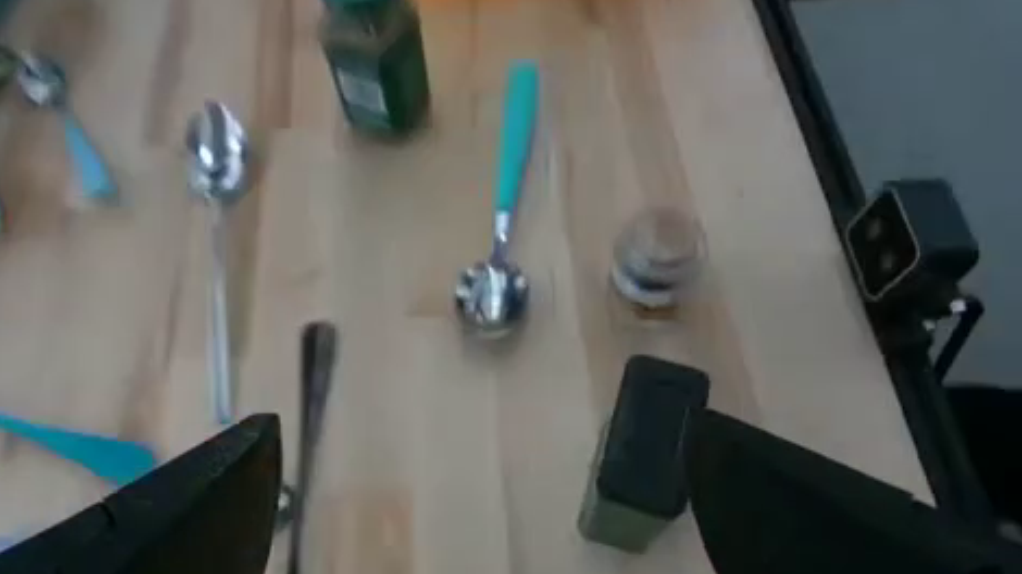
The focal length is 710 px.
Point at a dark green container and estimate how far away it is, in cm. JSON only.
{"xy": [372, 27], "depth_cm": 35.4}
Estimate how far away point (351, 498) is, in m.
0.335
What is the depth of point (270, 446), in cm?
10.2
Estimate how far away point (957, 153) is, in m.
1.273
